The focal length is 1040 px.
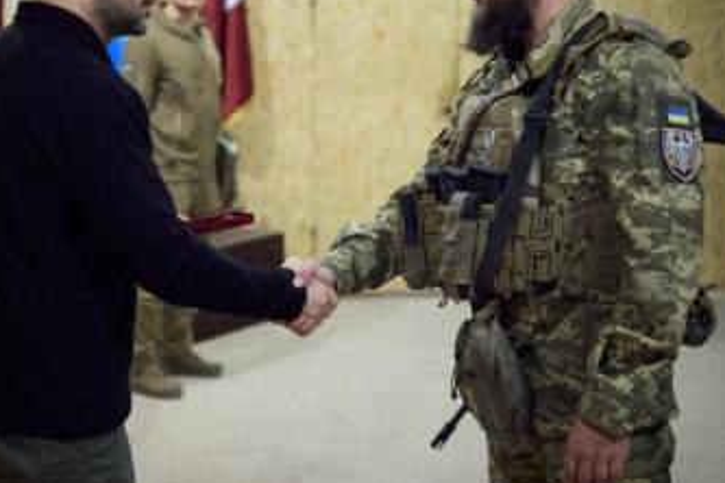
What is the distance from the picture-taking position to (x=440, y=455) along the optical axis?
12.8 feet

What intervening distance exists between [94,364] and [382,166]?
16.1 feet

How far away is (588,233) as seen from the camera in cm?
187

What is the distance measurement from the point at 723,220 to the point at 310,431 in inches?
149

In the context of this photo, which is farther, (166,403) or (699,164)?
(166,403)

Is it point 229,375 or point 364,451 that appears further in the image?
point 229,375

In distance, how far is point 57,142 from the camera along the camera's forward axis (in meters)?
1.61

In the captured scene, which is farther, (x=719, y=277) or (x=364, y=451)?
(x=719, y=277)

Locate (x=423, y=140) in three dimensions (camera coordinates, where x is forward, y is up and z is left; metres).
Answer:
(6.58, 0.64, -0.38)

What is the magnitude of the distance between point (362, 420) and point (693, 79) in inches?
143

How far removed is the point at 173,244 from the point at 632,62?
848mm

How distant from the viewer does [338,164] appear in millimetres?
6487

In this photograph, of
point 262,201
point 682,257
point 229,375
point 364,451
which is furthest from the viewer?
point 262,201

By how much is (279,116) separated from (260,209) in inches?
23.3

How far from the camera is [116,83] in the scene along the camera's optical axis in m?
1.67

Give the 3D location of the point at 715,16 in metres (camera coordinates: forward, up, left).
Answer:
(6.64, 1.42, -2.22)

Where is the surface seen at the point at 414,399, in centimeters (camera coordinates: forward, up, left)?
(456, -68, -22)

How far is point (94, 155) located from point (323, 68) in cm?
487

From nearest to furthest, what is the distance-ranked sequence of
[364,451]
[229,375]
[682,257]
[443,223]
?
1. [682,257]
2. [443,223]
3. [364,451]
4. [229,375]

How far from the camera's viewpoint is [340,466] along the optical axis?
149 inches

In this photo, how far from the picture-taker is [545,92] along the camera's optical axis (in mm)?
1878

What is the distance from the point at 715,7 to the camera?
21.7 feet

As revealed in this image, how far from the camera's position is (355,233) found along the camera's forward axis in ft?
7.52
